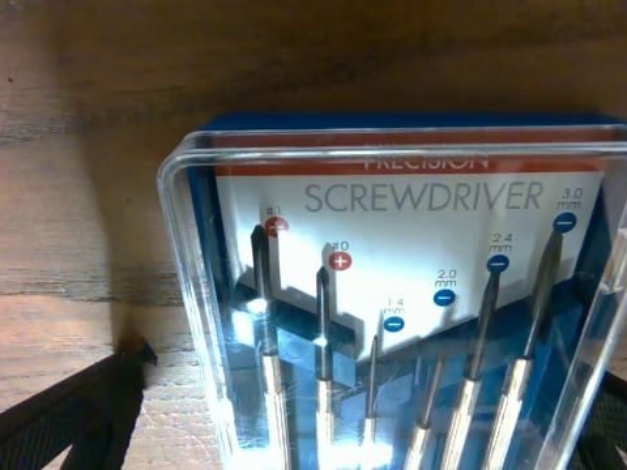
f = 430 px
Is it the case that the surface at (144, 353) lies farther from the camera than the surface at (459, 98)? Yes
What's the distance between the surface at (45, 195) and the surface at (459, 98) in inches? 2.9
Find the distance between the surface at (438, 28) and the camera. Give it in inches. 2.5
